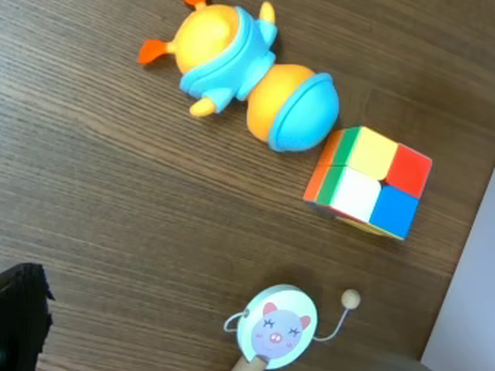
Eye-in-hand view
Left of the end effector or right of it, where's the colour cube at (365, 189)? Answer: right
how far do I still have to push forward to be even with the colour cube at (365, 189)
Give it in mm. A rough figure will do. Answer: approx. 149mm
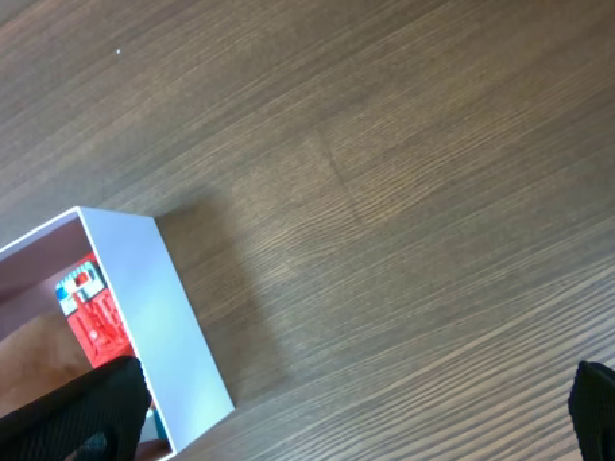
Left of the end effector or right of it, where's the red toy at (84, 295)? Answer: left
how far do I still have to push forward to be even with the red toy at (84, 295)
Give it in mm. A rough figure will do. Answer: approx. 207mm
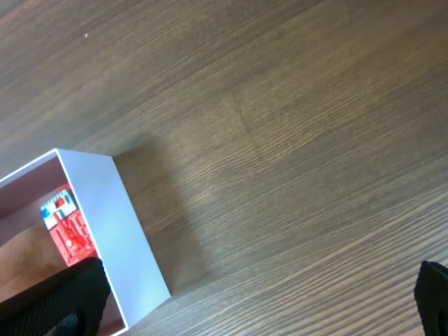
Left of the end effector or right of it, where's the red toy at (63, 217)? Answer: left
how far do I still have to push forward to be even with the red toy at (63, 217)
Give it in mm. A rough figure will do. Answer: approx. 204mm
